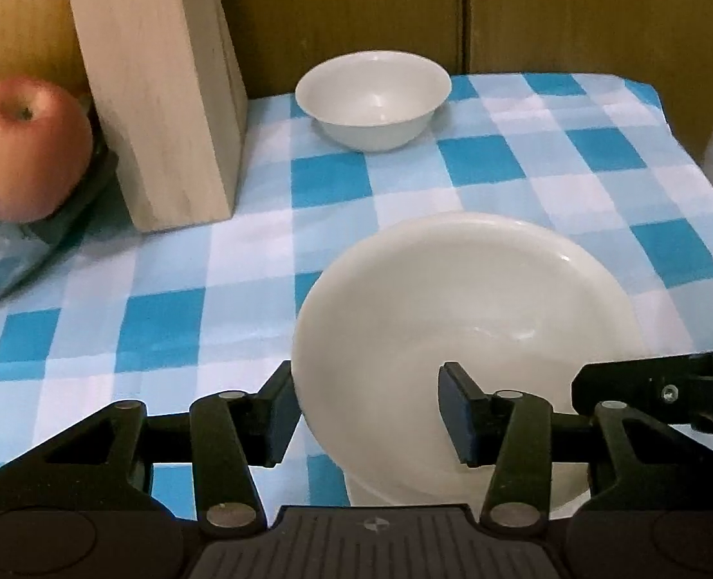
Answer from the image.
### depth from camera for the plate located at (468, 322)
(in meters)
0.180 metres or so.

### depth from camera for the spot at pixel (698, 379)
(in meters)
0.087 metres or so.

### depth from camera for the checked cloth located at (172, 316)
(in meters)
0.274 metres or so.

### depth from camera for the spot at pixel (279, 302)
(in meters)
0.273 metres or so.

